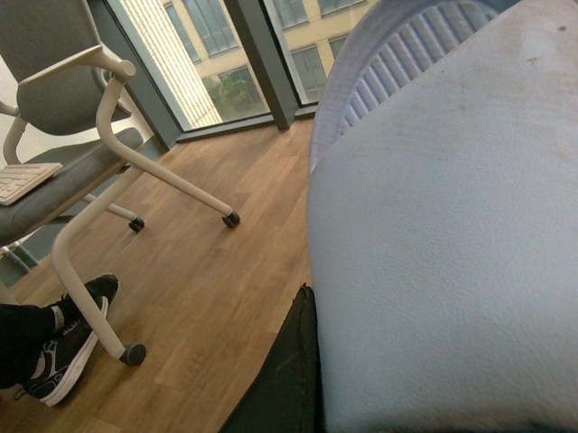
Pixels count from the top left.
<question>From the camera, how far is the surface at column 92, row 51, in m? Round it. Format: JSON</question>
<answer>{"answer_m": 0.73}</answer>
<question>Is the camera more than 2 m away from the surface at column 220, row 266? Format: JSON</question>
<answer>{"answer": false}</answer>
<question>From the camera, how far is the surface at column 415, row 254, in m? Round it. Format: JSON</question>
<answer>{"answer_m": 0.06}</answer>
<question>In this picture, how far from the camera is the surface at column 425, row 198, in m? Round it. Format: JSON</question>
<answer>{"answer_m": 0.07}</answer>
